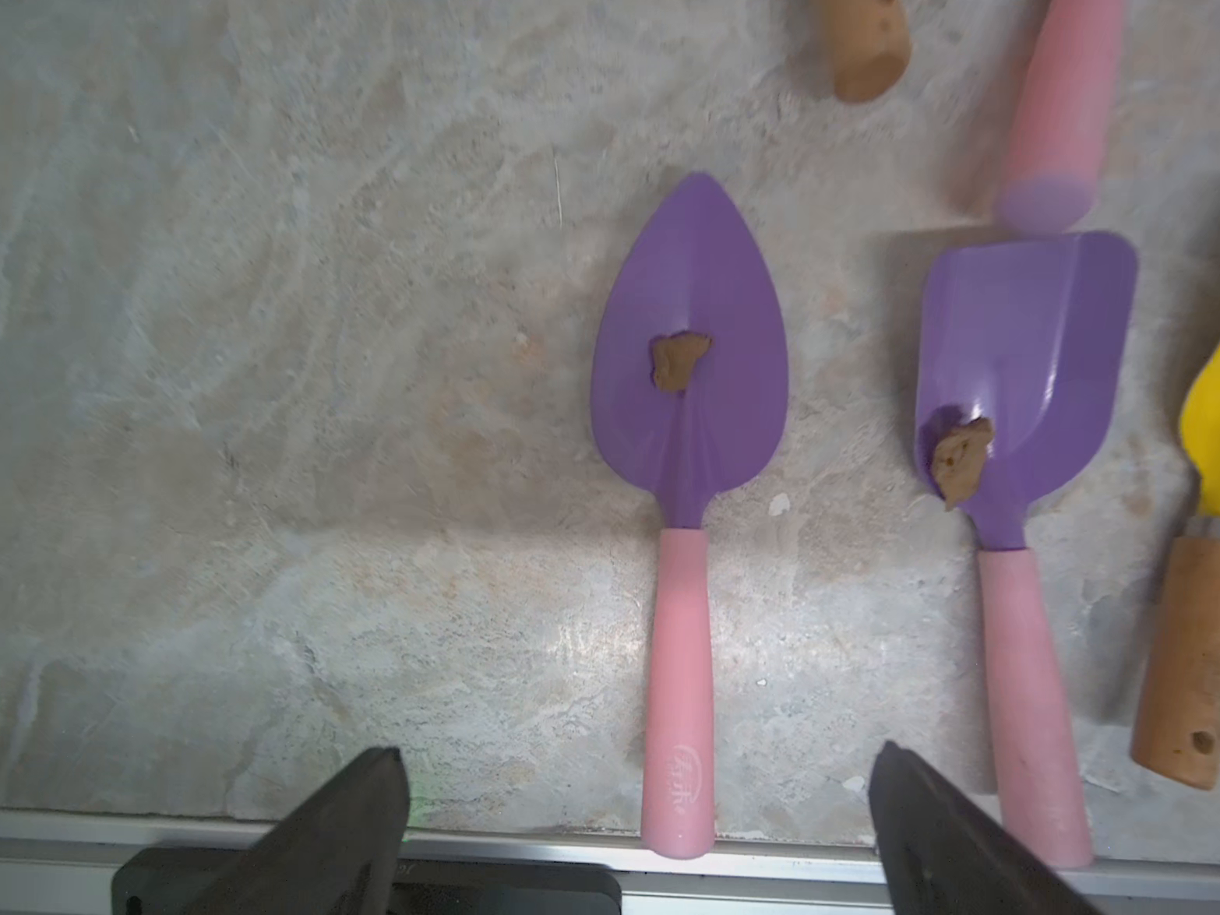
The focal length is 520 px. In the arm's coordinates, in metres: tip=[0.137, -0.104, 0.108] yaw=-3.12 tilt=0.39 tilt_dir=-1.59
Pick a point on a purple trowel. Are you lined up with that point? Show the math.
Purple trowel: pixel (688, 442)
Spot straight below the gripper: (635, 588)
Offset right in the image ~ 0.019 m
Offset up in the image ~ 0.052 m
Image right, in the arm's axes = (cos(yaw), sin(yaw)) = (cos(-3.12), sin(-3.12)) = (-1.000, -0.022)
Image up, in the arm's axes = (-sin(yaw), cos(yaw)) = (0.022, -1.000)
Move = offset right * image right + offset up * image up = 0.019 * (-1.000, -0.022) + 0.052 * (0.022, -1.000) = (-0.018, -0.052) m
Goal = tip + move = (0.137, -0.104) + (-0.018, -0.052) = (0.119, -0.156) m
Distance to move = sqrt((-0.018)**2 + (-0.052)**2) = 0.055 m
Lined up (within 0.02 m)? 0.055 >= 0.02, so no
